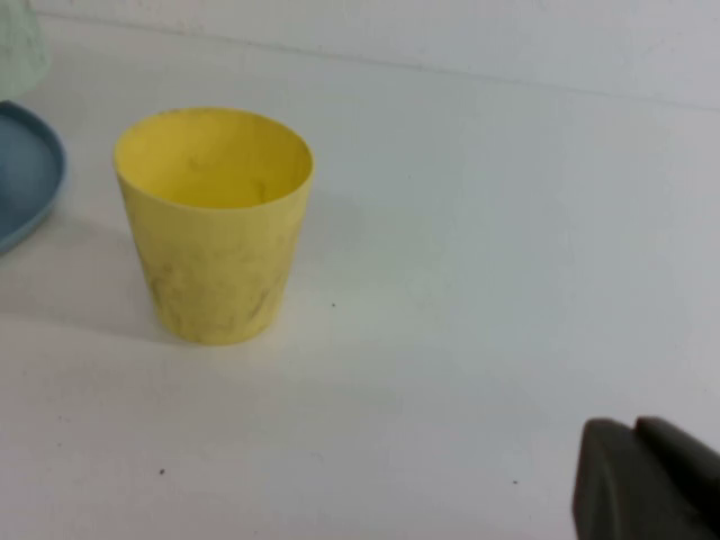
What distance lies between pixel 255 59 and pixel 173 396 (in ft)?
1.124

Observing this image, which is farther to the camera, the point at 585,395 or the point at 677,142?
the point at 677,142

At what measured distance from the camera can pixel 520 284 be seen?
36.7 centimetres

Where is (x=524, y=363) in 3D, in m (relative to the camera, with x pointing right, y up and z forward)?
(0.081, -0.036, 0.322)

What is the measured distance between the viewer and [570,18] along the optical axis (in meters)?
0.532

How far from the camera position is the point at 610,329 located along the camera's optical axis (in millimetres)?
348

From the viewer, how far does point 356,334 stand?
0.322m

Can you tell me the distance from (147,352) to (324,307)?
0.281 ft

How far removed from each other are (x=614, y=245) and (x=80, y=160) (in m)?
0.321

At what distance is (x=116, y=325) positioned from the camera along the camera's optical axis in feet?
1.008

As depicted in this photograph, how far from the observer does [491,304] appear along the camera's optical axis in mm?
351

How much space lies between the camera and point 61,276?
12.89 inches

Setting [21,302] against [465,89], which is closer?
[21,302]

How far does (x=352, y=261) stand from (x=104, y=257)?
0.415ft

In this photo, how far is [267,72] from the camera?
0.524 metres

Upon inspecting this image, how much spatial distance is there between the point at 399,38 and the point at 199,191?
304 mm

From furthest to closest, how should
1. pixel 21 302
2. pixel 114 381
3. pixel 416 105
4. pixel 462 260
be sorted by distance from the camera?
1. pixel 416 105
2. pixel 462 260
3. pixel 21 302
4. pixel 114 381

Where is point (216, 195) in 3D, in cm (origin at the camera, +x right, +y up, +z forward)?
(-6.4, 4.3, 31.6)

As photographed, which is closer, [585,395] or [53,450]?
[53,450]

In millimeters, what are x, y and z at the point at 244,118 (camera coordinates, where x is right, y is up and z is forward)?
(-48, 74, 298)

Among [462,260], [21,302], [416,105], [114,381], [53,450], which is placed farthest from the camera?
[416,105]

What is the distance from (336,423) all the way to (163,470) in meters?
0.070

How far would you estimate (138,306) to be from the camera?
31.8cm
